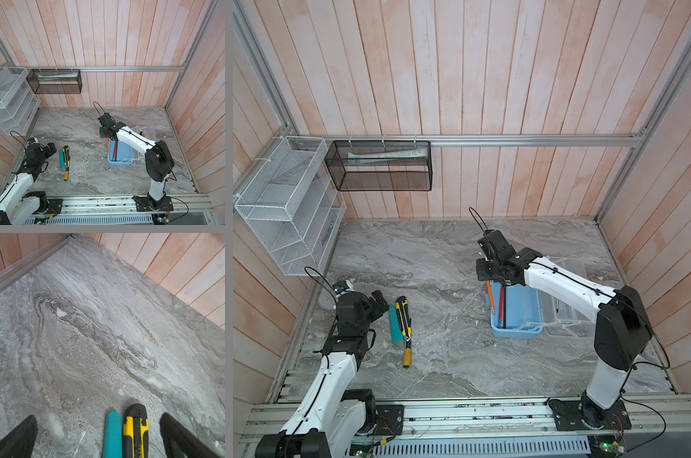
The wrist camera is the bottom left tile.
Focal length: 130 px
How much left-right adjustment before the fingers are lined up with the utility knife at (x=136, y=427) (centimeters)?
It comes to 6 centimeters right.
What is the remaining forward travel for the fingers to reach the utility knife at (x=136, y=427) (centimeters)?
Roughly 6 centimeters ahead of the tips.
